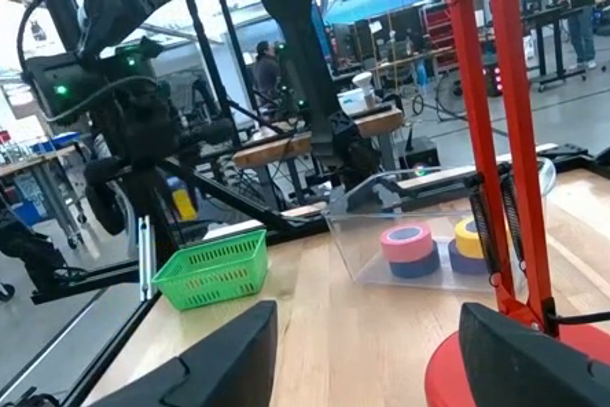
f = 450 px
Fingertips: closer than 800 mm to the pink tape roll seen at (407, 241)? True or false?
true
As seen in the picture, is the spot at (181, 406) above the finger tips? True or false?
false
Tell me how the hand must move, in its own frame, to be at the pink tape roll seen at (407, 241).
right 70 mm, then down 107 mm, then forward 352 mm
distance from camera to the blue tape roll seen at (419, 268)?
roughly 495 mm
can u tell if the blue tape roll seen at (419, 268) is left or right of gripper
right
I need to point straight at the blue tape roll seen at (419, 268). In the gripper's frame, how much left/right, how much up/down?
right 87 mm, then down 142 mm
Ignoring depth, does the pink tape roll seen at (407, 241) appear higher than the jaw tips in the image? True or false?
true
